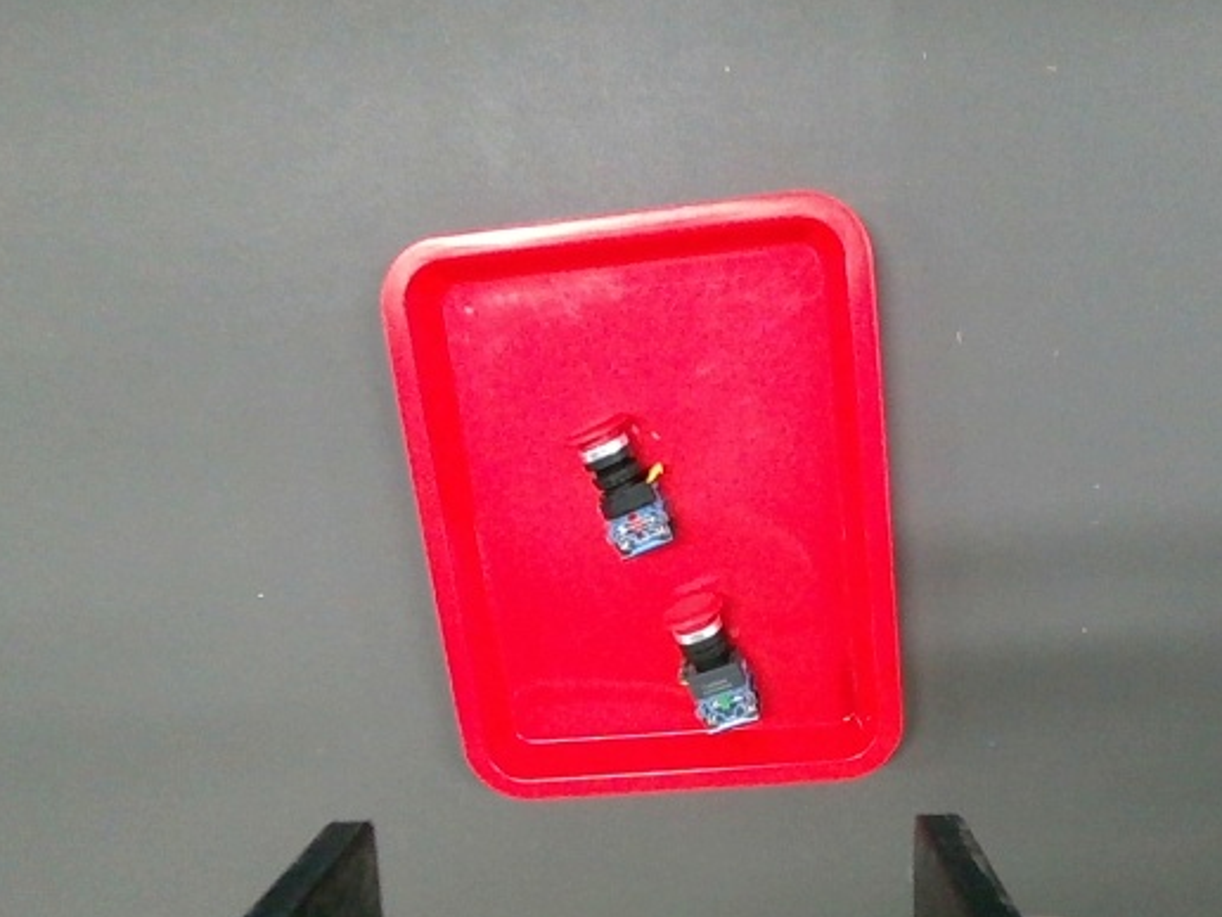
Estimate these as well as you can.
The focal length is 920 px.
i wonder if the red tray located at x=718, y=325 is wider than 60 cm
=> No.
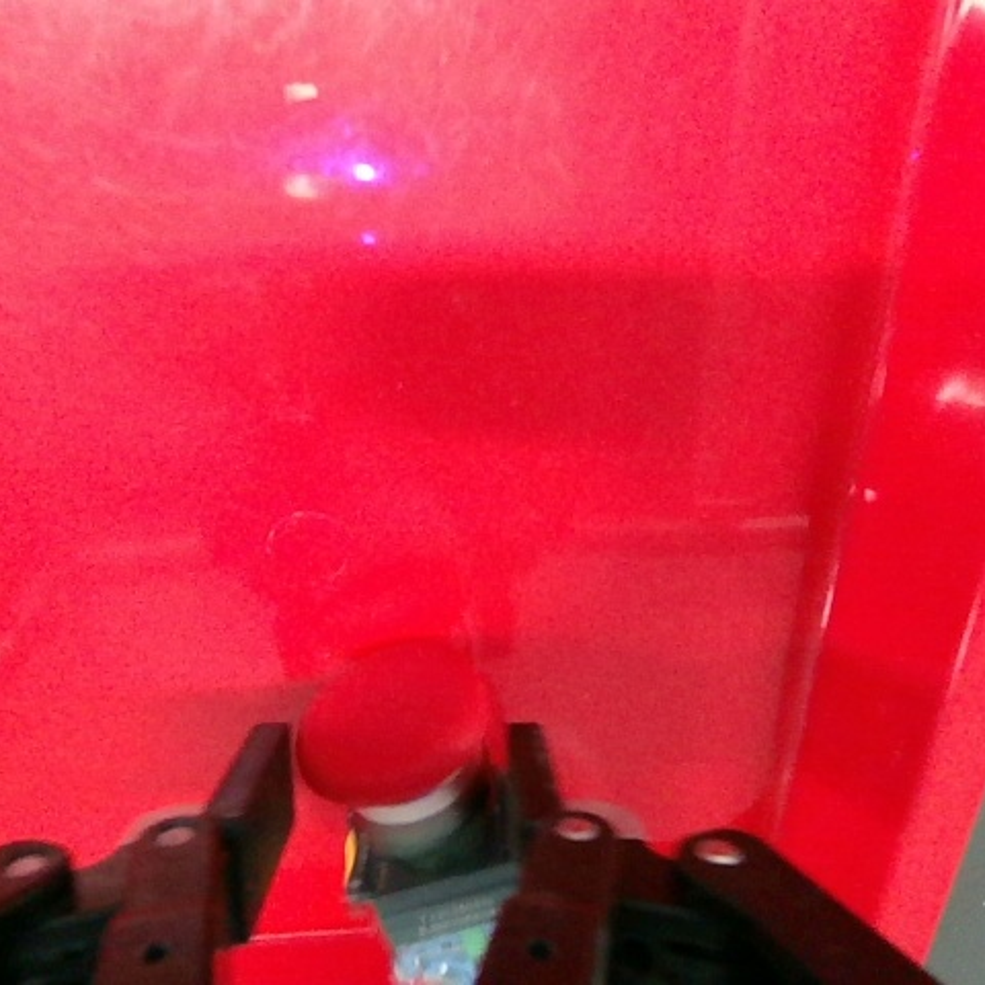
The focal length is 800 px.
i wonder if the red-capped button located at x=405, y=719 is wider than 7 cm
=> No.
